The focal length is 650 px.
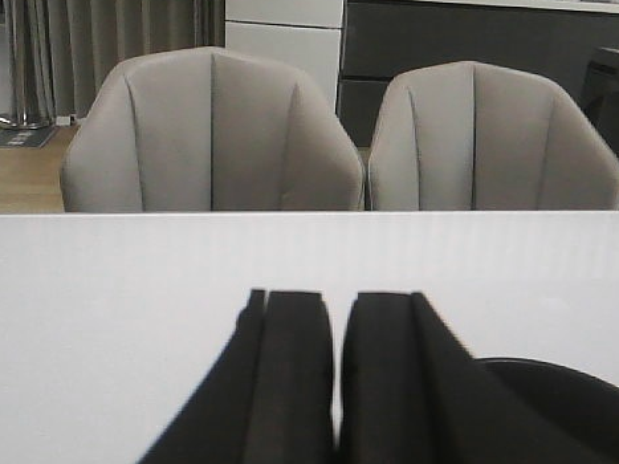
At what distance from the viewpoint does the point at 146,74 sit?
1.09 meters

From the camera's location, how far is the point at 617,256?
840mm

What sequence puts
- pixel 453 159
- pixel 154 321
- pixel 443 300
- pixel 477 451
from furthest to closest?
pixel 453 159
pixel 443 300
pixel 154 321
pixel 477 451

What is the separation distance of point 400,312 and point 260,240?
2.328 feet

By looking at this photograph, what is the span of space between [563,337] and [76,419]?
0.45m

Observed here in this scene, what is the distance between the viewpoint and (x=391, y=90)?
1211 millimetres

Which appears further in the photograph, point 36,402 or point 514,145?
point 514,145

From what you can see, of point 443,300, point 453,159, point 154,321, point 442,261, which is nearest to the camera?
point 154,321

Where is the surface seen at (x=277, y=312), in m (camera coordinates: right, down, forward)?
(-0.005, 0.013, 0.111)

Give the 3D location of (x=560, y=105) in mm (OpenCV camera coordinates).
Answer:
(479, -242, 1223)

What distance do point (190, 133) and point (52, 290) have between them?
509 mm

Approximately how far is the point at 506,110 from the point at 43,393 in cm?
98.5

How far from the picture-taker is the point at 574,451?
0.08 meters

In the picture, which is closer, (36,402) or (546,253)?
(36,402)

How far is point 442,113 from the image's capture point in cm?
121.8

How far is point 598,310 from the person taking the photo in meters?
0.71

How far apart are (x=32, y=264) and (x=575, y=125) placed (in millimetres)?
953

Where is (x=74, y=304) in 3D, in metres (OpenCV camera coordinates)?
(-0.229, 0.070, 0.661)

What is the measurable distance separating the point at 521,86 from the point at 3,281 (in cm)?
97.0

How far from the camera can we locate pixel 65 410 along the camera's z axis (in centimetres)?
52.0

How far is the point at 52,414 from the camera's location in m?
0.52

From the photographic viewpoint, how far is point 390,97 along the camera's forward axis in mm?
1199

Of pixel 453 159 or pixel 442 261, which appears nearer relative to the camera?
pixel 442 261
